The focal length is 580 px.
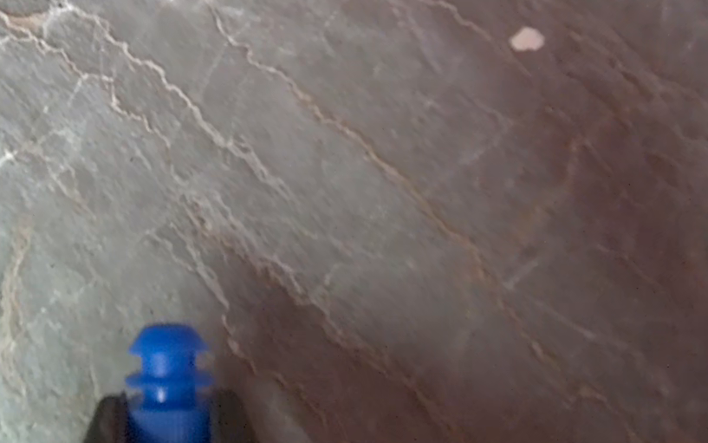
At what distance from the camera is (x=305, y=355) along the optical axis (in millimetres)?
132

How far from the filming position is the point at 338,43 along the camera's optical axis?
13.2 cm

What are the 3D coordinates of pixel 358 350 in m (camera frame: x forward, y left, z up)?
(0.136, 0.001, -0.025)

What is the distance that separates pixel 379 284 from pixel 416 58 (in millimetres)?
47

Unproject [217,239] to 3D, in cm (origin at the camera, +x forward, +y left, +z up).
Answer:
(12.4, 2.9, -0.4)

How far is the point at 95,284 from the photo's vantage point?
4.54 inches

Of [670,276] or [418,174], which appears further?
[670,276]

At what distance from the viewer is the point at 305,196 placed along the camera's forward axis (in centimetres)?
13.1

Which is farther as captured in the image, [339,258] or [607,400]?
[607,400]

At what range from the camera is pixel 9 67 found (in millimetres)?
106

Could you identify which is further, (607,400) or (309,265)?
(607,400)

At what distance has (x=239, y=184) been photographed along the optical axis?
0.125 m

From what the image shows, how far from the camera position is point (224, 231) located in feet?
0.409

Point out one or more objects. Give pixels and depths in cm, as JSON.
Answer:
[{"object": "blue stopper", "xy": [165, 360], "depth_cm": 9.1}]

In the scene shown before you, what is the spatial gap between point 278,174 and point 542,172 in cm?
5.9

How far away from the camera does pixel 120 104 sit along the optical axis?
11.5cm

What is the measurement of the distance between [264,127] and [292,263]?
0.028m

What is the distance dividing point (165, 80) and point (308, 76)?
1.24 inches
